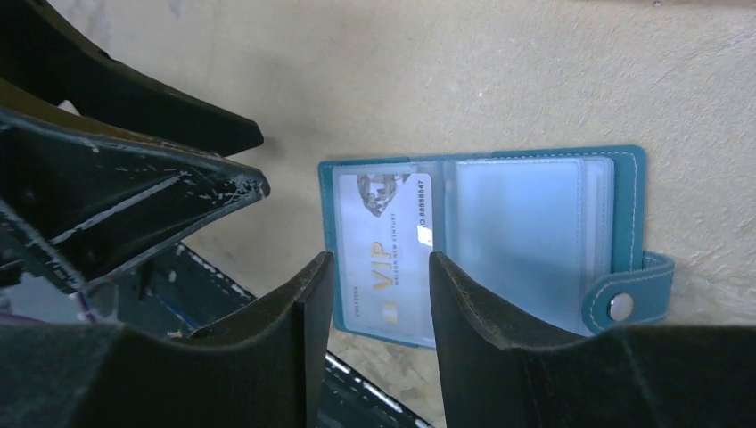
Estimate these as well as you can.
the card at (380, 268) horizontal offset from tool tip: left by 0.001 metres
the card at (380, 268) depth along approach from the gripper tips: 0.029 metres
